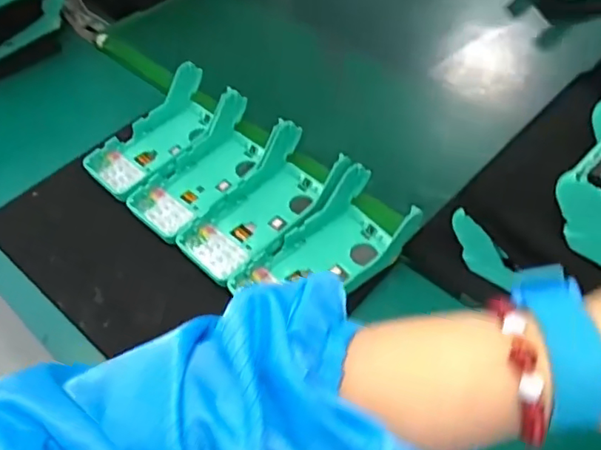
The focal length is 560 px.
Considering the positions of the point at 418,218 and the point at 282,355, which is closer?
the point at 282,355

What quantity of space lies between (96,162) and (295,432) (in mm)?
473

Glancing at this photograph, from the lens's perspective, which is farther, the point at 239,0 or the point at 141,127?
the point at 239,0

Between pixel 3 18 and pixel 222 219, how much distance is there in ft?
1.407

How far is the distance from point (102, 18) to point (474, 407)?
0.797 metres

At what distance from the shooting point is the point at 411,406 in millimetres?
212

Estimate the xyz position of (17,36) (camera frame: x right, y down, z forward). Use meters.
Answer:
(-0.374, -0.249, 0.719)

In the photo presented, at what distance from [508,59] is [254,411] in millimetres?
668

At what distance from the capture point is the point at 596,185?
0.367 metres

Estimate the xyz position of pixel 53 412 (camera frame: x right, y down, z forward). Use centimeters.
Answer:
(-10.0, 7.6, 21.7)

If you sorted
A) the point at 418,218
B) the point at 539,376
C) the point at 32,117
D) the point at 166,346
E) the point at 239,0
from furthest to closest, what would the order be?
the point at 239,0
the point at 32,117
the point at 418,218
the point at 166,346
the point at 539,376

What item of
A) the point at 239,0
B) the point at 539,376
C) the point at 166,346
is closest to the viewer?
the point at 539,376

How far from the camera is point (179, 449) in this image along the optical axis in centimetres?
21.0

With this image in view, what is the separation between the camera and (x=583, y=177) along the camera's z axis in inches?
14.58

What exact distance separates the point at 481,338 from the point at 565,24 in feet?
2.275

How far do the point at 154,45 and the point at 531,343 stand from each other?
2.395 feet

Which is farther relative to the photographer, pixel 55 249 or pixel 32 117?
pixel 32 117

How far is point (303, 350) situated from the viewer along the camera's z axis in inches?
8.65

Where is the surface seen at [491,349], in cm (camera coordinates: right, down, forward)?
(7.2, 4.7, 21.4)

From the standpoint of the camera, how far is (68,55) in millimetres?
773

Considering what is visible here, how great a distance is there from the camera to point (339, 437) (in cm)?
20.7

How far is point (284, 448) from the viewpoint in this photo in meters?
0.212

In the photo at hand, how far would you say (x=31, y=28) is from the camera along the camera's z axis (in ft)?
2.393
